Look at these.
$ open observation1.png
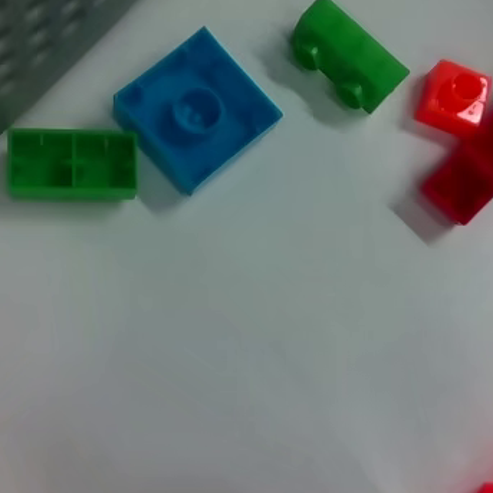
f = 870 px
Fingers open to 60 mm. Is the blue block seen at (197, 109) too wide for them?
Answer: nope
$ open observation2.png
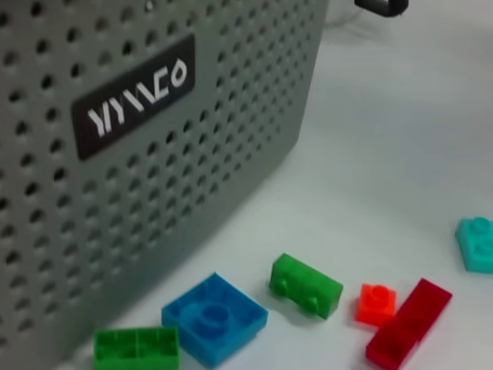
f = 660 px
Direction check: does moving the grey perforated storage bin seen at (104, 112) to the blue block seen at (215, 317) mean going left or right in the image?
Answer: right
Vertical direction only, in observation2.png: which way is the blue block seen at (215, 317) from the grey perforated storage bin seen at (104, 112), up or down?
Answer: down
